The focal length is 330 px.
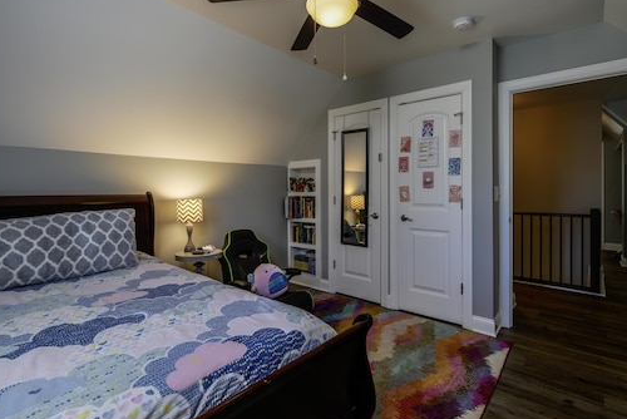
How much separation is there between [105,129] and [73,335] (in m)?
2.01

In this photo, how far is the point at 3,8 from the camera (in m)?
1.82

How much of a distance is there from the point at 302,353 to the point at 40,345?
908 mm

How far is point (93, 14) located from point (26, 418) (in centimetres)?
220

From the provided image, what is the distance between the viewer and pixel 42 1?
187cm

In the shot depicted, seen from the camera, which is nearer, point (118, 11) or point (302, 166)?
point (118, 11)

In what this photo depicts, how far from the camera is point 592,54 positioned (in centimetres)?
232

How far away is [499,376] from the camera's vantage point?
83.8 inches

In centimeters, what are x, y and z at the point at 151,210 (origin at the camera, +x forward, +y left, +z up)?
(307, 149, 1)

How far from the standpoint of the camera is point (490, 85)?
101 inches

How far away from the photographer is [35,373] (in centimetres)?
101

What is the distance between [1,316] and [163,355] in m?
0.97

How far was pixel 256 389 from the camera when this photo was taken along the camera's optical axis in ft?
3.13

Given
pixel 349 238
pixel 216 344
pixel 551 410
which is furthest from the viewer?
pixel 349 238

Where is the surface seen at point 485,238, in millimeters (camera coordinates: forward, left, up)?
(2677, -1444, -238)

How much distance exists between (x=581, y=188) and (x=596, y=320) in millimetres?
2273

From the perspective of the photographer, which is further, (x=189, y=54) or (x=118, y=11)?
(x=189, y=54)

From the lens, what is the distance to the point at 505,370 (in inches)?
86.4

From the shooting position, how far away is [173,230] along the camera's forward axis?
338 centimetres

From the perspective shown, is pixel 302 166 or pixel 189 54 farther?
pixel 302 166

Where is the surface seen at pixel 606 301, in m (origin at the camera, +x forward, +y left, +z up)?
(3.37, -3.09, -0.96)

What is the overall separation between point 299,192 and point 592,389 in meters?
3.23

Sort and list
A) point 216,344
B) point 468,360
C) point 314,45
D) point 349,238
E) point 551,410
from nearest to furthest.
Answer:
point 216,344, point 551,410, point 468,360, point 314,45, point 349,238
